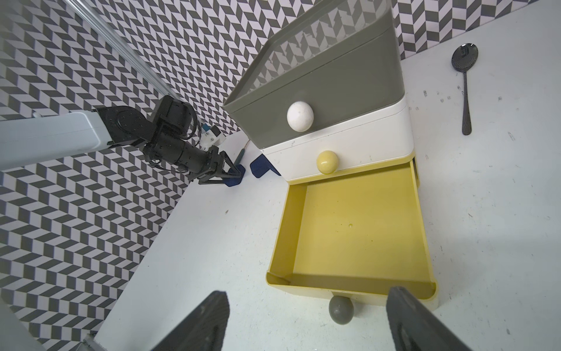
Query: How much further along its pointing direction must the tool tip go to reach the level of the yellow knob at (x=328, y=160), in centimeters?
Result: Something like 17.0 cm.
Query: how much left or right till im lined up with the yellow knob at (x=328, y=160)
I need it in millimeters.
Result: Maybe 35 mm right.
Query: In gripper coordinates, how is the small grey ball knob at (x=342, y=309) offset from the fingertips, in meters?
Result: Using the gripper's own axes, the move from the fingertips to the small grey ball knob at (x=342, y=309) is 0.045 m right, 0.123 m down and 0.074 m forward.
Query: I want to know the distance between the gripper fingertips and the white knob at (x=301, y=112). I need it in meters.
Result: The fingertips are 0.157 m from the white knob at (x=301, y=112).
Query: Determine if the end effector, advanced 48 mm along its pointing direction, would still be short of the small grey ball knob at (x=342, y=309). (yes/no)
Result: Yes
